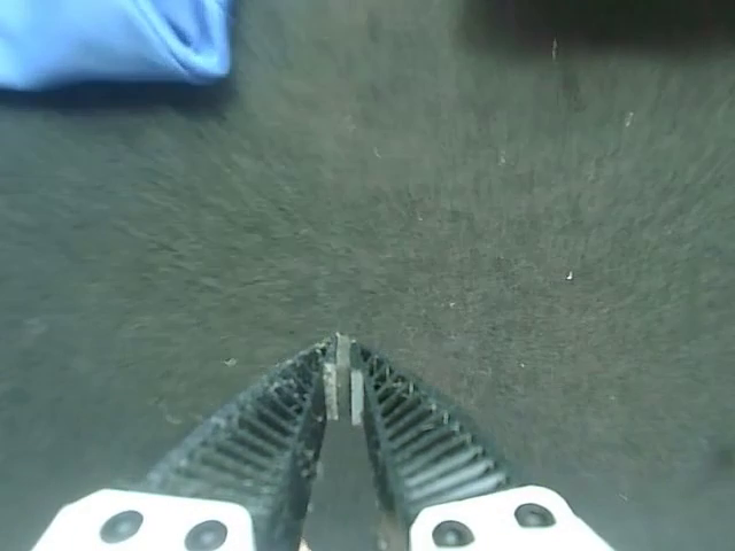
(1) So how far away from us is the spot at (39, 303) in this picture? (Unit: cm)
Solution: The distance between the lens and the spot at (39, 303) is 15.7 cm.
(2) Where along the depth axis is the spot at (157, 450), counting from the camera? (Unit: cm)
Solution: In camera coordinates, the spot at (157, 450) has a depth of 17.2 cm.
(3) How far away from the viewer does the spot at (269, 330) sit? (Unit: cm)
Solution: The spot at (269, 330) sits 16.3 cm from the camera.
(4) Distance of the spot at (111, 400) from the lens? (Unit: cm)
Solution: The camera sees the spot at (111, 400) at a depth of 16.7 cm.
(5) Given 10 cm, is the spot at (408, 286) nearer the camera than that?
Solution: no
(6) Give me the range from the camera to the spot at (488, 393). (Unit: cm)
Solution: The spot at (488, 393) sits 17.3 cm from the camera.
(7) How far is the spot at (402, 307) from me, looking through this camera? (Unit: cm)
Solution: Seen from the camera, the spot at (402, 307) lies at a depth of 16.4 cm.
